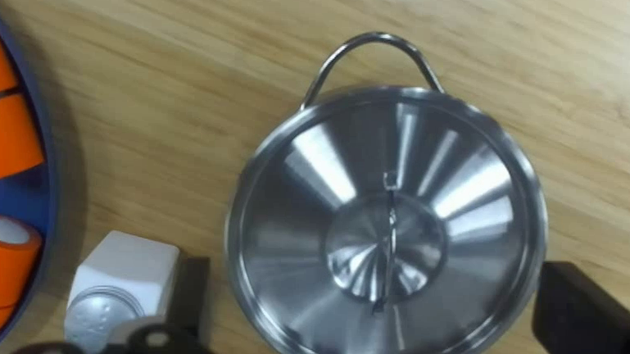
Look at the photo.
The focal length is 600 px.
How far from the white shaker at column 125, row 273 is the lid at column 387, row 220?
[1] 204 mm
[2] 106 mm

[2]

is the lid at column 387, row 220 thinner than 200 mm across
[1] No
[2] Yes

[2]

distance from camera to the lid at column 387, row 220?
[1] 444 mm
[2] 110 mm
[3] 221 mm

[3]

